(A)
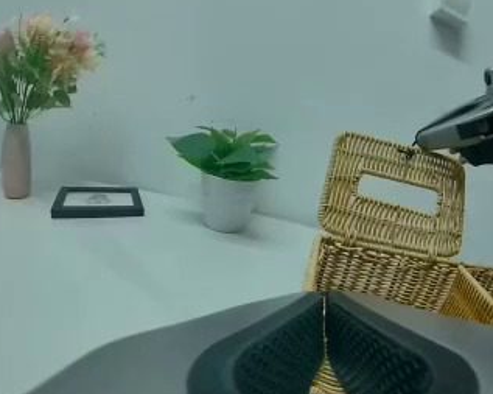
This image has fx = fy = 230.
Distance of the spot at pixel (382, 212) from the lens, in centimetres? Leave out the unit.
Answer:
24.3
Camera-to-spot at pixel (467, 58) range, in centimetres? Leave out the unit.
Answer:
36.3
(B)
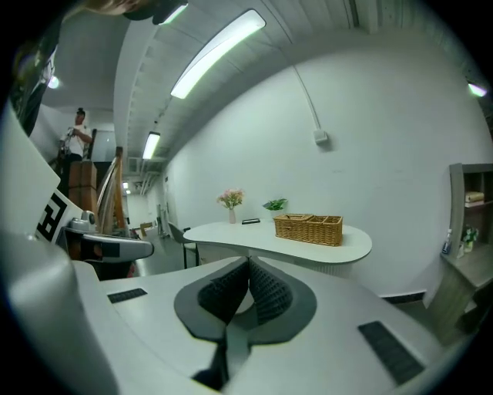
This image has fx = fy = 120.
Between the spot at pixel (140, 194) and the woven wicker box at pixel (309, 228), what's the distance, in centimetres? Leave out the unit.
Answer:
590.5
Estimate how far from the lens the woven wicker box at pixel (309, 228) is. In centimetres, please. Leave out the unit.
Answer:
46.0
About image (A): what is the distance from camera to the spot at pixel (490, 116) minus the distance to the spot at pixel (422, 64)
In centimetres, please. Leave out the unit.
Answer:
-24.9
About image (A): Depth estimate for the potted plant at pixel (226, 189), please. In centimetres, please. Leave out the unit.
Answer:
40.1
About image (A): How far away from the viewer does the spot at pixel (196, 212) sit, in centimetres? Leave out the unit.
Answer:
50.9
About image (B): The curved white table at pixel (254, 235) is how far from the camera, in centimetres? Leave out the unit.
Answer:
67.1
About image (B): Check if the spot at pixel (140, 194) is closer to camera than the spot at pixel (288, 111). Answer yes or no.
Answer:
no
